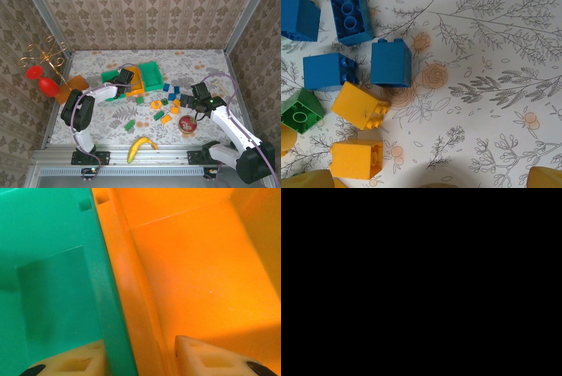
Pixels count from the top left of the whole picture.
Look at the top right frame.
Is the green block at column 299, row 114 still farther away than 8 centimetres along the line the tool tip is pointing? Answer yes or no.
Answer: yes
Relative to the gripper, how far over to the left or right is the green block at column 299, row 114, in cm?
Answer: 13.7 centimetres left
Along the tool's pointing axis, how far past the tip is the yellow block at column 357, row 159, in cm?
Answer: approx. 7.2 centimetres
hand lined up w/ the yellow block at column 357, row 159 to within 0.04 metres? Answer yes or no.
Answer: no
